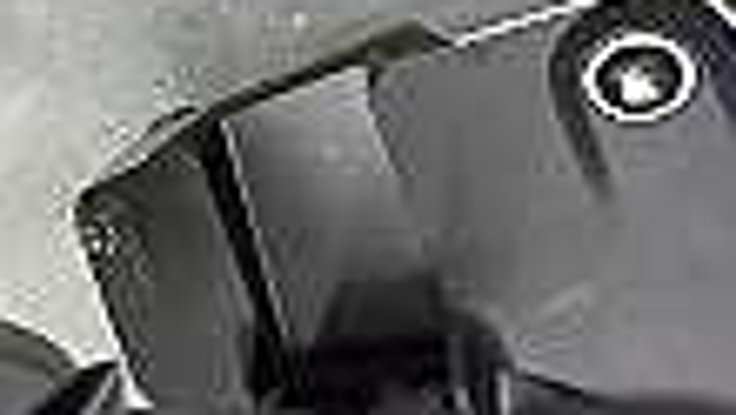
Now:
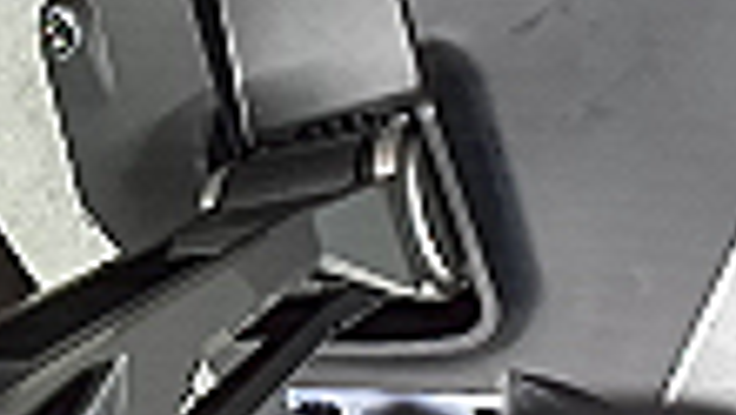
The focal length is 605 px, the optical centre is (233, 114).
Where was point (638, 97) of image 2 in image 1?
[669, 398]
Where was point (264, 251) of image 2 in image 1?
out of view
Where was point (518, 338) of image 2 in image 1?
out of view
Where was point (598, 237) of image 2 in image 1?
out of view
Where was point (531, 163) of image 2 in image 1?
out of view
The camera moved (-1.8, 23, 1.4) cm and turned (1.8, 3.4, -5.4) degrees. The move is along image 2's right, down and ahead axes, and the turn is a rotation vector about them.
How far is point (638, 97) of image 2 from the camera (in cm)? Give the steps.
Same point in image 1: (669, 398)
Lens distortion: small
Corrected for the turn = (669, 398) rotated by (-1.8, -3.4, 5.4) degrees = (595, 448)
Disparity in y = 448 − 97 = 351 px
Pixels from centre = 448 − 114 = 334 px
Depth = (focal length × move down − pixels from centre × move ahead) / disparity = (605 × 23 − 334 × 1.4) / 351 = (13915 − 467.6) / 351 = 13447.4 / 351 = 38.3 cm
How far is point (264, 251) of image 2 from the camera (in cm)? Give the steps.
Same point in image 1: out of view, so can't triangulate
Depth by eye ≈ 32.8 cm
